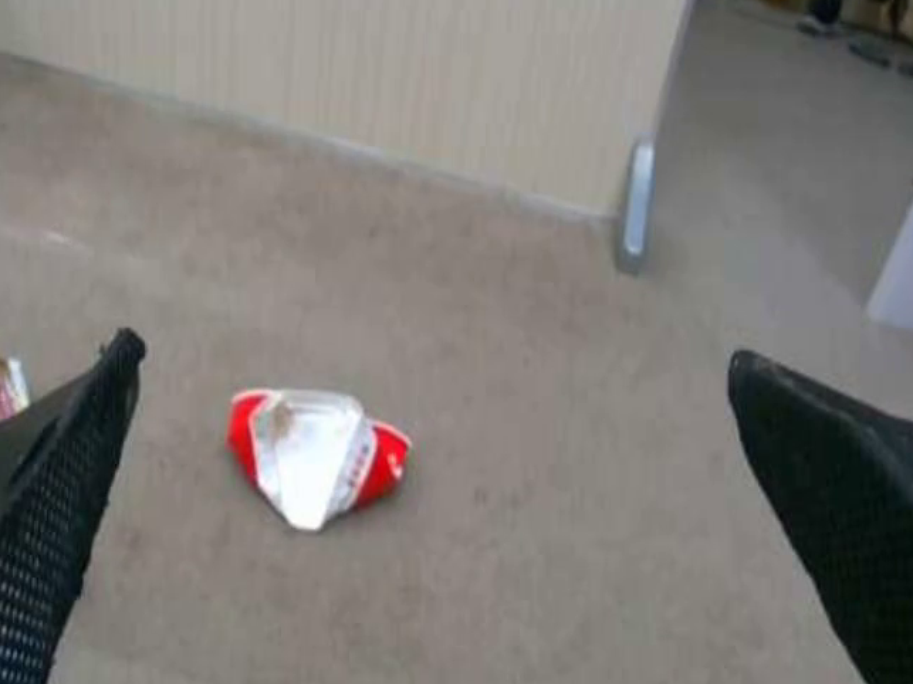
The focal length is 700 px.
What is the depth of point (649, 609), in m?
0.574
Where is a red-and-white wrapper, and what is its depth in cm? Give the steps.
Position in the image: (310, 446)
Edges: (238, 458), (405, 463)
Span in the image = √((405 - 238)² + (463 - 458)²) = 167 px
Physical span ≈ 14.6 cm
Depth = focal length × physical span / span in the image = 700 × 14.6 / 167 = 61.2 cm
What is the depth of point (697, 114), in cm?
174.0
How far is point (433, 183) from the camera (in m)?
1.122
